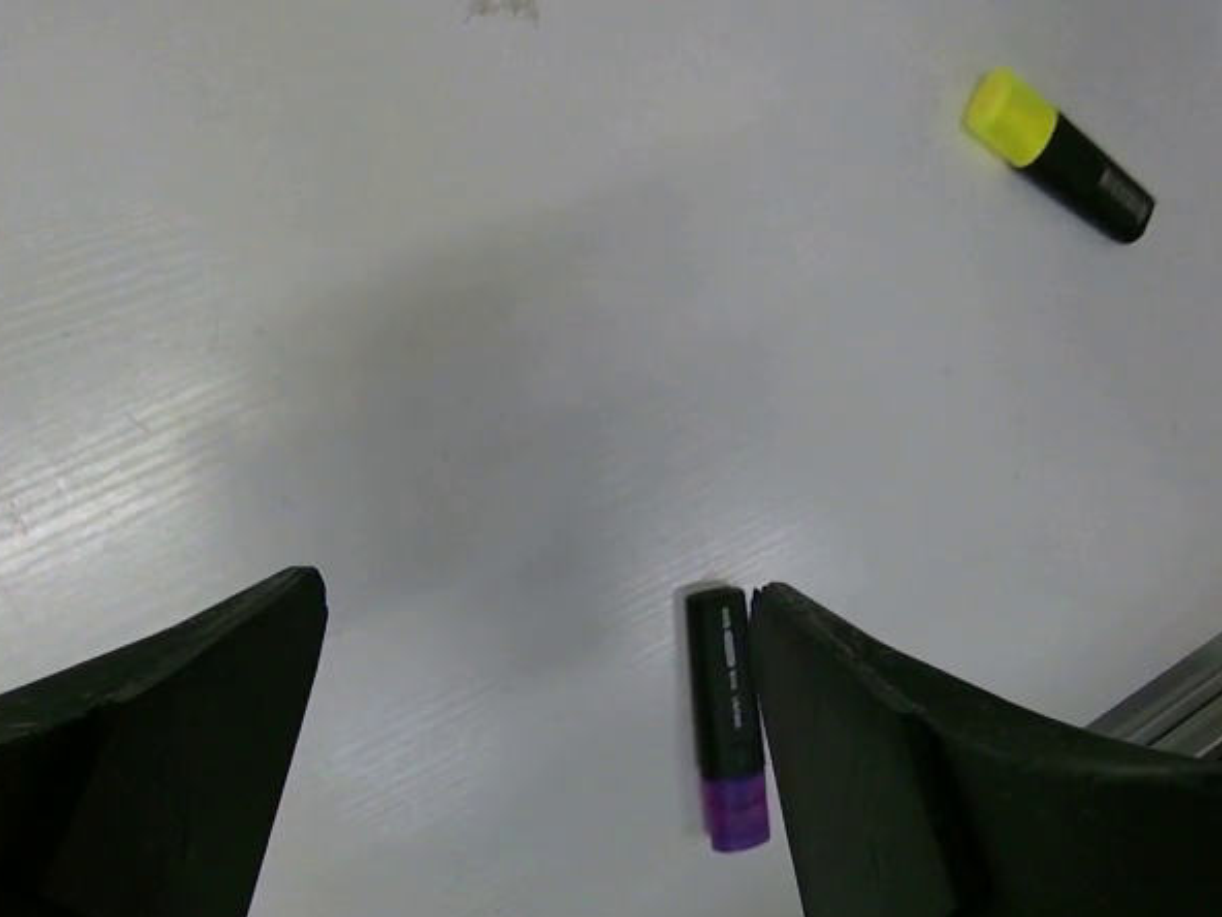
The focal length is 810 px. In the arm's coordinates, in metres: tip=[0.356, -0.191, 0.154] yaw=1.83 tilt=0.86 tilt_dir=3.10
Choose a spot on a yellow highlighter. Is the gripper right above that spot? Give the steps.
Yellow highlighter: pixel (1008, 114)
Spot straight below the gripper: (419, 523)
Offset right in the image ≈ 0.233 m
Offset up in the image ≈ 0.162 m
Image right, in the arm's axes = (cos(yaw), sin(yaw)) = (cos(1.83), sin(1.83)) = (-0.256, 0.967)
Image up, in the arm's axes = (-sin(yaw), cos(yaw)) = (-0.967, -0.256)
Move = offset right · image right + offset up · image up = 0.233 · (-0.256, 0.967) + 0.162 · (-0.967, -0.256) = (-0.216, 0.184) m
New position = tip + move = (0.356, -0.191) + (-0.216, 0.184) = (0.140, -0.007) m
Length of the move = √((-0.216)² + 0.184²) = 0.284 m
Lined up (within 0.02 m)? 0.284 ≥ 0.02, so no
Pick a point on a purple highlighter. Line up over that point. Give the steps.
Purple highlighter: pixel (727, 734)
Spot straight below the gripper: (419, 523)
Offset right in the image ≈ 0.117 m
Offset up in the image ≈ -0.084 m
Image right, in the arm's axes = (cos(yaw), sin(yaw)) = (cos(1.83), sin(1.83)) = (-0.256, 0.967)
Image up, in the arm's axes = (-sin(yaw), cos(yaw)) = (-0.967, -0.256)
Move = offset right · image right + offset up · image up = 0.117 · (-0.256, 0.967) + (-0.084) · (-0.967, -0.256) = (0.051, 0.135) m
New position = tip + move = (0.356, -0.191) + (0.051, 0.135) = (0.407, -0.056) m
Length of the move = √(0.051² + 0.135²) = 0.144 m
Already lined up (within 0.02 m)? 0.144 ≥ 0.02, so no
